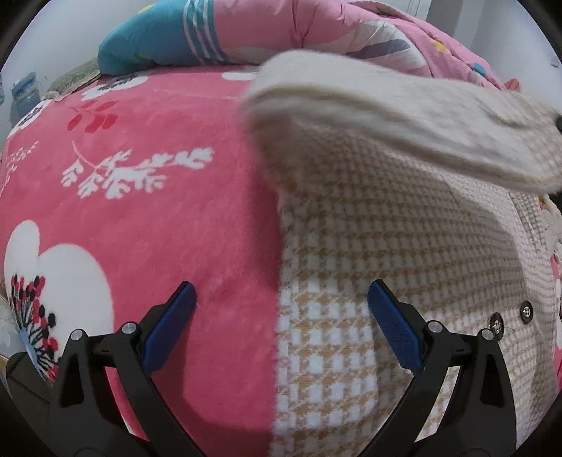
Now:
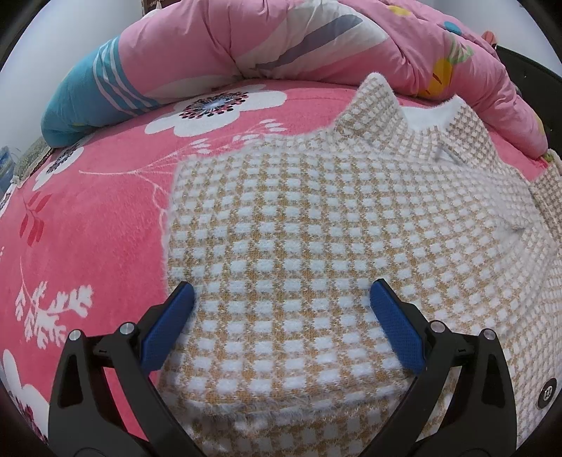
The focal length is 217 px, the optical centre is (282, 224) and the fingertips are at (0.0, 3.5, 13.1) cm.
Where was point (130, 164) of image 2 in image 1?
[221, 93]
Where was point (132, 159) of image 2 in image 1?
[220, 90]
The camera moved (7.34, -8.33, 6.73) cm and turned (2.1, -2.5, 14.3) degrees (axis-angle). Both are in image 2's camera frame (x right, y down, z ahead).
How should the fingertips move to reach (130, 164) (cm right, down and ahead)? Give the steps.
In image 1: (221, 93)
Lens distortion: too large to triangulate
Depth by eye ≈ 22.5 cm
Right of the camera ≈ -19.9 cm
Down from the camera ≈ -7.8 cm
From the fingertips = (right, down, depth) − fingertips = (-19.9, -7.8, 22.5) − (0.0, 3.5, 13.1) = (-19.9, -11.3, 9.4) cm
Is that point where the fingertips would close? no
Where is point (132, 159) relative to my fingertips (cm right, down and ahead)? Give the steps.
In image 1: (220, 90)
Lens distortion: too large to triangulate
Depth by eye ≈ 23.7 cm
Right of the camera ≈ -20.8 cm
Down from the camera ≈ -9.0 cm
From the fingertips = (right, down, depth) − fingertips = (-20.8, -9.0, 23.7) − (0.0, 3.5, 13.1) = (-20.8, -12.5, 10.6) cm
Is that point where the fingertips would close? no
